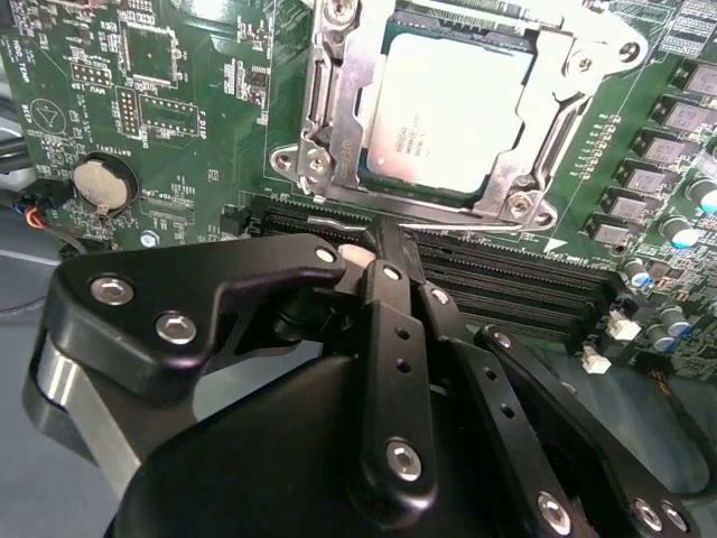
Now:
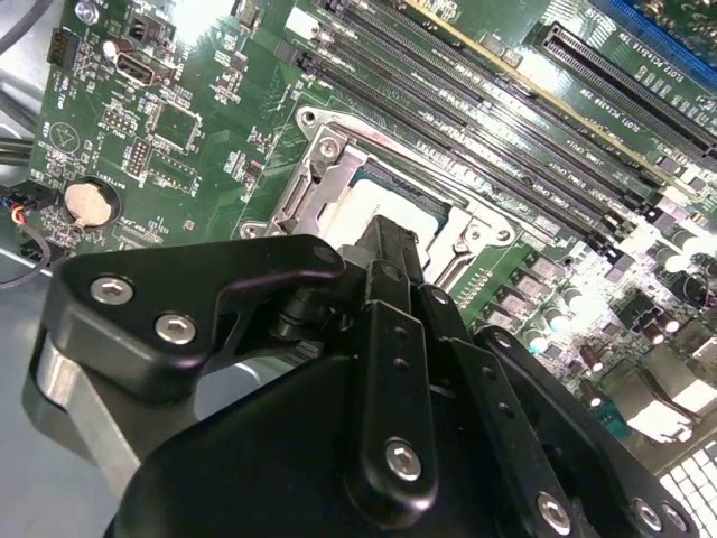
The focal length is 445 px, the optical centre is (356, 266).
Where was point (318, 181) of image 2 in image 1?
[341, 62]
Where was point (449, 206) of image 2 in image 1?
[535, 34]
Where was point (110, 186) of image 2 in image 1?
[115, 157]
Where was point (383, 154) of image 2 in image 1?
out of view
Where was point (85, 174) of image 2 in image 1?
[86, 152]
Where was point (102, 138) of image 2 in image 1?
[83, 102]
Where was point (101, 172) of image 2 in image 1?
[100, 143]
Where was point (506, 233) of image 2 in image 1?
[634, 47]
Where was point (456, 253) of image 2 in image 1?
[560, 103]
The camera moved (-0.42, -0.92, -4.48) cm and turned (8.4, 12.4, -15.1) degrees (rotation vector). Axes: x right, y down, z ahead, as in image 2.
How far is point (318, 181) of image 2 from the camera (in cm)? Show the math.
Same point in image 1: (341, 62)
Lens distortion: small
Without the rotation = (341, 62) rotated by (-8.4, -12.4, 15.1) degrees = (291, 124)
Shift in y = 124 - 181 = -57 px
Pixels from centre = 124 - 266 = -142 px
Depth = (focal length · move down - pixels from centre · move ahead) / shift = (445 · (-0.92) - (-142) · (-4.48)) / (-57) = (-409.4 - 636.16) / (-57) = -1045.56 / (-57) = 18.3 cm
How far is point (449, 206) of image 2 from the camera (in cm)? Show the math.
Same point in image 1: (535, 34)
Lens distortion: small
Without the rotation = (535, 34) rotated by (-8.4, -12.4, 15.1) degrees = (464, 159)
Shift in y = 159 - 206 = -47 px
Pixels from centre = 159 - 266 = -107 px
Depth = (focal length · move down - pixels from centre · move ahead) / shift = (445 · (-0.92) - (-107) · (-4.48)) / (-47) = (-409.4 - 479.36) / (-47) = -888.76 / (-47) = 18.9 cm
